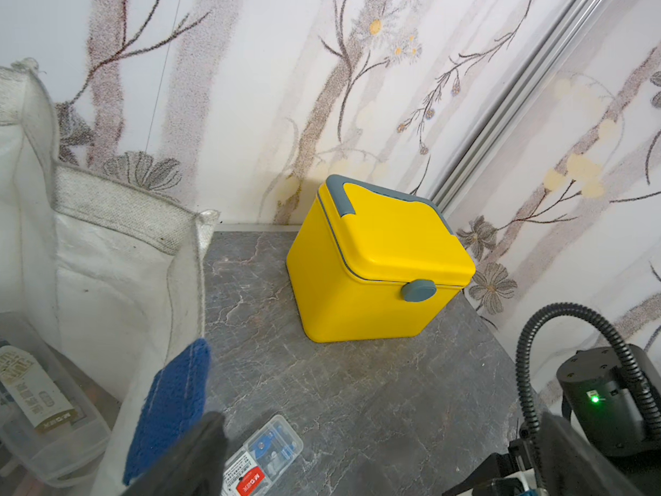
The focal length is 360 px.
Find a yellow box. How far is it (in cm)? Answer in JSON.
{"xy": [380, 263], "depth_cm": 39.0}
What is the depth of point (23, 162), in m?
0.20
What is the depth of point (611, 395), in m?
0.26
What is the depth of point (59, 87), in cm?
33.7
